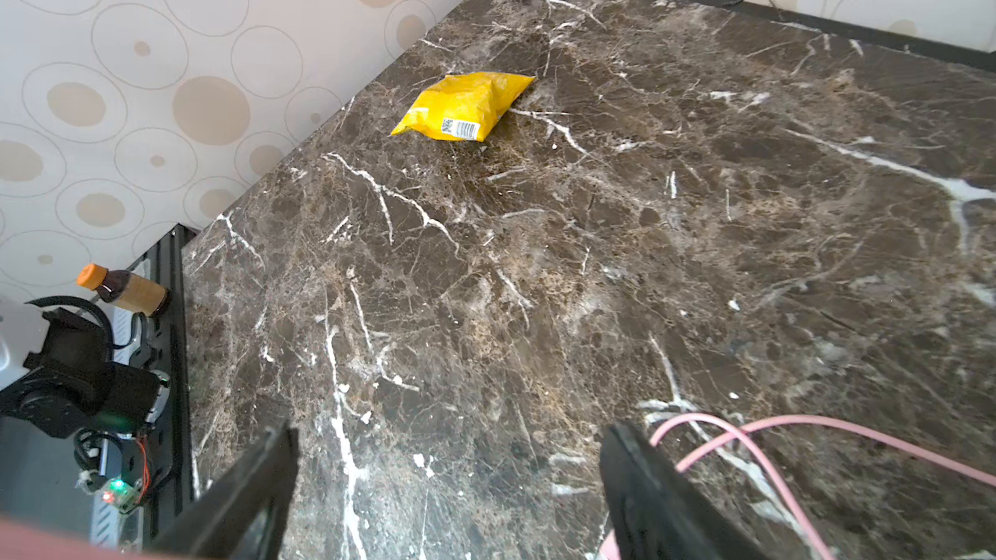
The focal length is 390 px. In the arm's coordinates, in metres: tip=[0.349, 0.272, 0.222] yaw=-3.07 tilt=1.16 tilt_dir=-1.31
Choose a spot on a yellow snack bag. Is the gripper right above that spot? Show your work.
Yellow snack bag: pixel (462, 105)
Spot straight below the gripper: (579, 502)
Error right in the image ≈ -0.044 m
Error up in the image ≈ 0.325 m
Image right, in the arm's axes = (cos(yaw), sin(yaw)) = (cos(-3.07), sin(-3.07)) = (-0.997, -0.072)
Image up, in the arm's axes = (-sin(yaw), cos(yaw)) = (0.072, -0.997)
Move = error right * image right + error up * image up = -0.044 * (-0.997, -0.072) + 0.325 * (0.072, -0.997) = (0.067, -0.321) m
Target = tip + move = (0.349, 0.272) + (0.067, -0.321) = (0.416, -0.049) m
Distance to move = sqrt(0.067^2 + (-0.321)^2) = 0.328 m
Lined up (within 0.02 m)? 0.328 >= 0.02, so no
